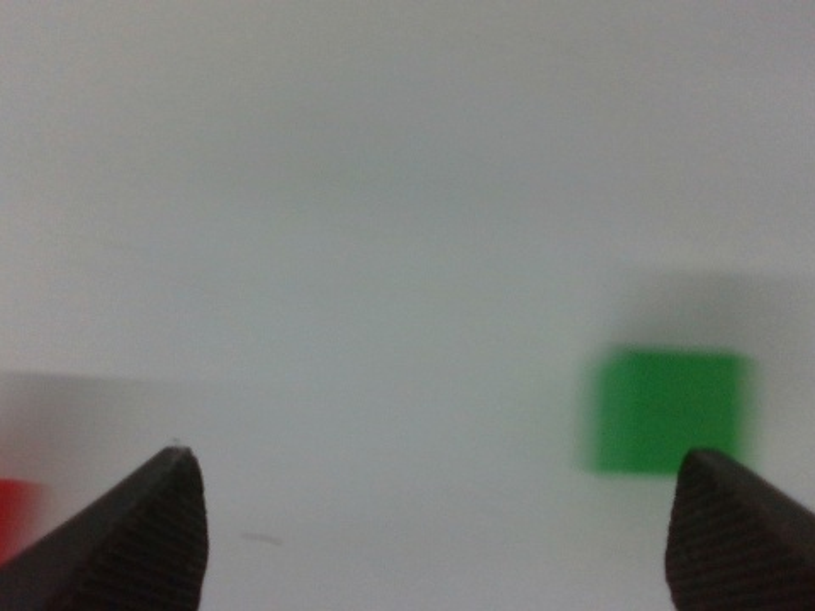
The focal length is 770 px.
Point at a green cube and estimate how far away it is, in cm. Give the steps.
Pixel: (671, 391)
Edges: (668, 472), (673, 350)
Span in the image = √((673 − 668)² + (472 − 350)²) = 122 px
Real span ≈ 4.6 cm
Depth = focal length × real span ÷ span in the image = 770 × 4.6 ÷ 122 = 29.0 cm
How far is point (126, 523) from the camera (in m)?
0.090
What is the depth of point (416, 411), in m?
0.335
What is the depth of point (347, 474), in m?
0.330
